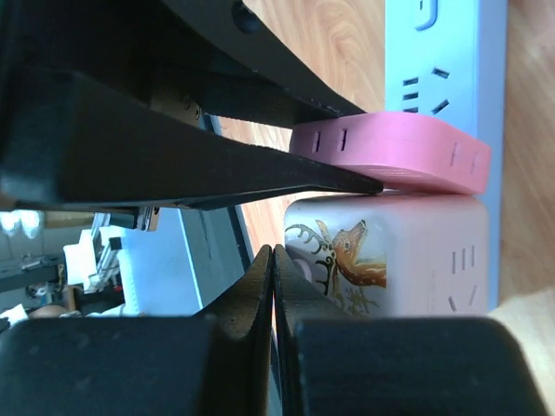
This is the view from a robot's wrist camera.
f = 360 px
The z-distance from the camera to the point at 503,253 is 0.16m.
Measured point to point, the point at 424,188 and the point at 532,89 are 0.07m apart.
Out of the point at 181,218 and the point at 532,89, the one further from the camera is the point at 181,218.
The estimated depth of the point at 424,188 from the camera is 0.13m.
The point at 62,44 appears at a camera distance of 0.07m.
